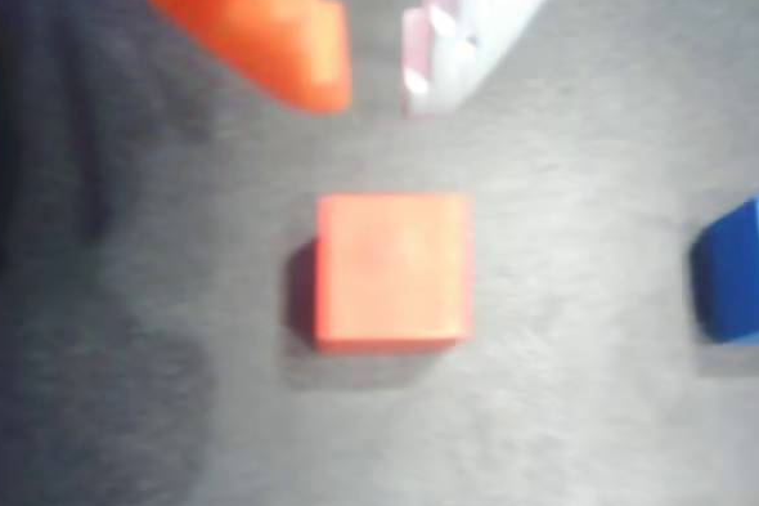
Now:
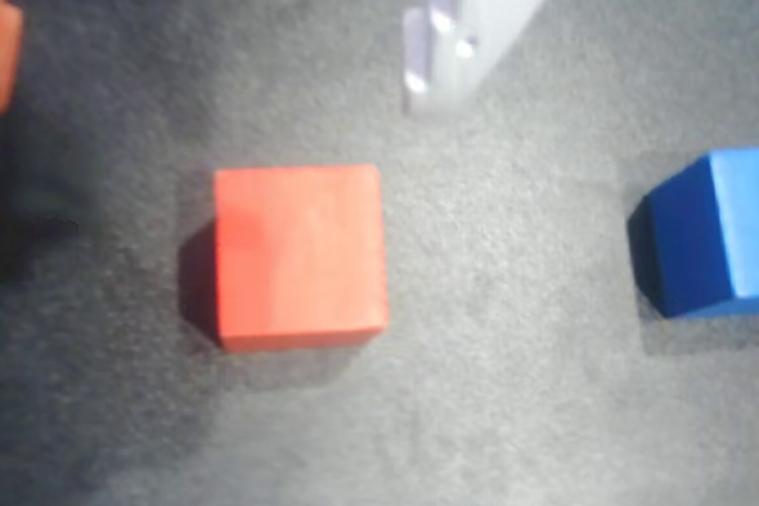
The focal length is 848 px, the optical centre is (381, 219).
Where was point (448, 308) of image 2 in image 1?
[518, 325]
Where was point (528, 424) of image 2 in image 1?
[585, 433]
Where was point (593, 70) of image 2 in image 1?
[661, 112]
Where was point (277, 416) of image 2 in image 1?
[361, 414]
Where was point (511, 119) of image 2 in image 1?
[583, 155]
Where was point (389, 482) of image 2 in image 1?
[458, 477]
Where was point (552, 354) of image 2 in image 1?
[611, 371]
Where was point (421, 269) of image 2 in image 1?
[495, 289]
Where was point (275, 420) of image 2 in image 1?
[360, 417]
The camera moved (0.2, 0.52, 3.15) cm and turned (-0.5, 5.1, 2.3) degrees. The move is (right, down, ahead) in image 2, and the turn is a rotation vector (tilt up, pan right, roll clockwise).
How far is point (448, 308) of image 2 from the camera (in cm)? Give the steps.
In image 1: (518, 325)
Lens distortion: small
Without the rotation = (518, 325) rotated by (0.5, -5.1, -2.3) degrees = (445, 312)
Parallax in y = 312 − 308 = 4 px, too small to triangulate
Depth by eye ≈ 25.7 cm
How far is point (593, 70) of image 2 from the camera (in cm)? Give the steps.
In image 1: (661, 112)
Lens distortion: small
Without the rotation = (661, 112) rotated by (0.5, -5.1, -2.3) degrees = (575, 98)
Parallax in y = 98 − 70 = 28 px
Pixels from centre = 98 − 219 = -121 px
Depth = (focal length × move down − pixels from centre × move ahead) / parallax = (848 × 0.52 − (-121) × 3.15) / 28 = (440.96 − (-381.15)) / 28 = 822.11 / 28 = 29.4 cm
